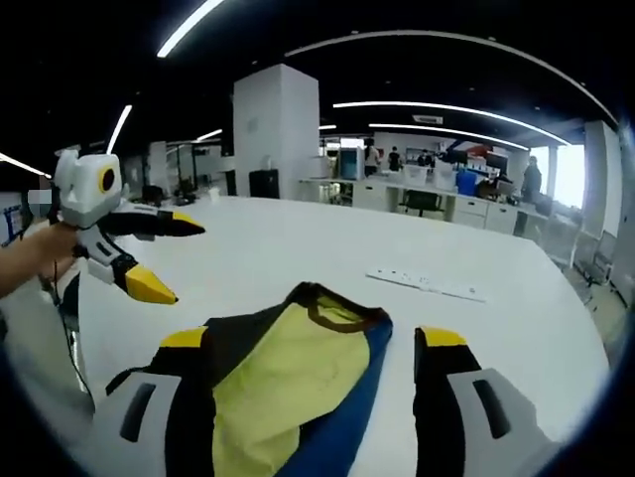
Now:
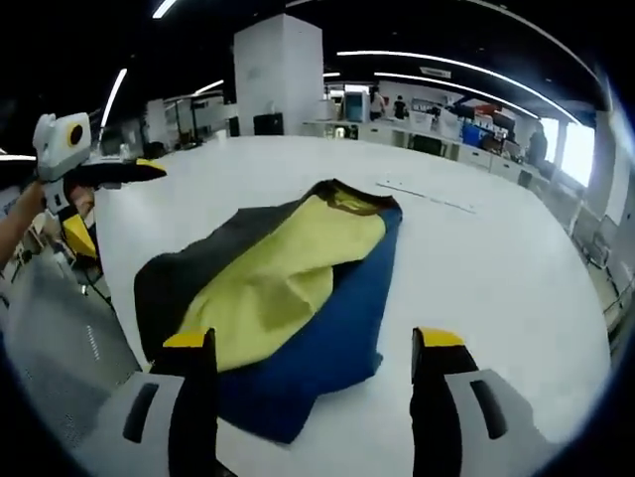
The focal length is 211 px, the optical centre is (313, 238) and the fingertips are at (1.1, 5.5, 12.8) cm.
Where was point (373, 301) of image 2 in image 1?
[343, 453]
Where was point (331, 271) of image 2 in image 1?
[298, 430]
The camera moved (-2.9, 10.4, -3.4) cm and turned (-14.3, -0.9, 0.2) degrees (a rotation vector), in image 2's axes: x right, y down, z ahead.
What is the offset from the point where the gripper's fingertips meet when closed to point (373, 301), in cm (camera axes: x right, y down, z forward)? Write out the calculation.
Match in image 1: (343, 453)
Lens distortion: too large to triangulate
Depth ~ 20.0 cm
Right of the camera ~ 6.1 cm
Down from the camera ~ 6.3 cm
From the fingertips = (right, down, depth) - fingertips = (6.1, 6.3, 20.0) - (1.1, 5.5, 12.8) = (5.0, 0.8, 7.2) cm
Is that point where the fingertips would close? no
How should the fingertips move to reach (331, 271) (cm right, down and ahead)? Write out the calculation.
Match in image 1: (298, 430)
Lens distortion: too large to triangulate
Depth ~ 20.7 cm
Right of the camera = (x - centre x) * depth / focal length = (331 - 313) * 20.7 / 211 = 1.8 cm
Down from the camera = (y - centre y) * depth / focal length = (271 - 238) * 20.7 / 211 = 3.2 cm
From the fingertips = (right, down, depth) - fingertips = (1.8, 3.2, 20.7) - (1.1, 5.5, 12.8) = (0.7, -2.3, 7.9) cm
Is that point where the fingertips would close? no
